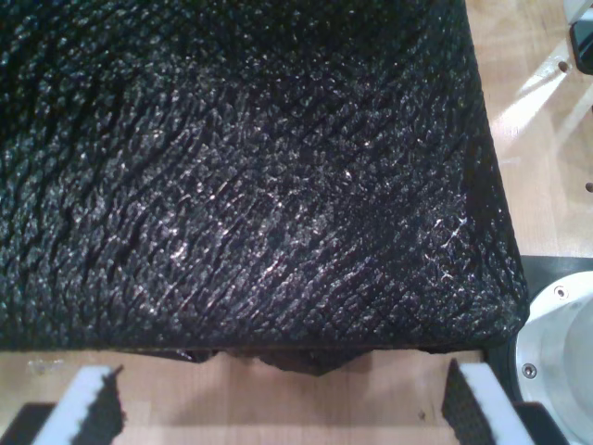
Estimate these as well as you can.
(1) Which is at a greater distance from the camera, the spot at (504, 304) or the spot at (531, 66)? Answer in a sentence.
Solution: The spot at (531, 66) sits farther back.
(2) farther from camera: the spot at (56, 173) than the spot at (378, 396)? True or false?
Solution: False.
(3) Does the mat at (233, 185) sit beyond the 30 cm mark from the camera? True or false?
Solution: False.
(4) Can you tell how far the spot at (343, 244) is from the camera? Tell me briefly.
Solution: Looks like 25.3 cm.
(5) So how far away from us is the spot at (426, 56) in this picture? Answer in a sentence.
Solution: It's about 30.7 cm away.
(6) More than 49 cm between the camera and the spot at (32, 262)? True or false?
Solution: False.
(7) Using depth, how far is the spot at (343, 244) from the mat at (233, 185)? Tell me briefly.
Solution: Around 5.7 cm.
